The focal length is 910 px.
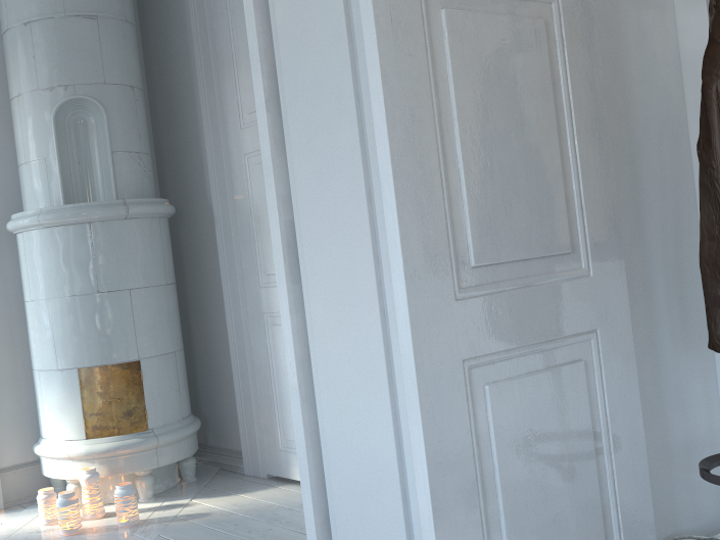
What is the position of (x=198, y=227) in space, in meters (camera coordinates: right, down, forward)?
(-0.81, -0.22, 4.51)

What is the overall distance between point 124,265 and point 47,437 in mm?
857

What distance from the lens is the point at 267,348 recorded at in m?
4.07

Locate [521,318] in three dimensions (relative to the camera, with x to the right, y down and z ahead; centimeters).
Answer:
(32, 10, 181)

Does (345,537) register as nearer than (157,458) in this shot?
Yes

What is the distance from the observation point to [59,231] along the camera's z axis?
12.7 ft

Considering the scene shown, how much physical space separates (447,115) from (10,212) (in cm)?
312

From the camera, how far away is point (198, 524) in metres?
3.54

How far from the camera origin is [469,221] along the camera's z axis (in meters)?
1.73

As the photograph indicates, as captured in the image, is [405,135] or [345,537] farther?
[345,537]

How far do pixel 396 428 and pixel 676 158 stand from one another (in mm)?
1151

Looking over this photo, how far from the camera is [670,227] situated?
91.8 inches

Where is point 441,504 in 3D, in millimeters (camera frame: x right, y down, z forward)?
(145, 421, 1639)

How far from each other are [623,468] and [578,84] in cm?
83

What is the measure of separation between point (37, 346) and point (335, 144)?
2709 mm

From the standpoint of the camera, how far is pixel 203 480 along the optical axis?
13.9ft

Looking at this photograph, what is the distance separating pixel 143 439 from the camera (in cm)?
392

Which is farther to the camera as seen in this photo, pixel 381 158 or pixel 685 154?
pixel 685 154

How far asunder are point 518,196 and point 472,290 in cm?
23

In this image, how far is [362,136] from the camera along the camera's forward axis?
1690mm

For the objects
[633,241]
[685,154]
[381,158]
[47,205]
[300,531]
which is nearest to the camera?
[381,158]

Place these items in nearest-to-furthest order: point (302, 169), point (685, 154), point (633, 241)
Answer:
point (302, 169), point (633, 241), point (685, 154)

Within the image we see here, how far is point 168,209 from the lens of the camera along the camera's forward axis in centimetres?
413
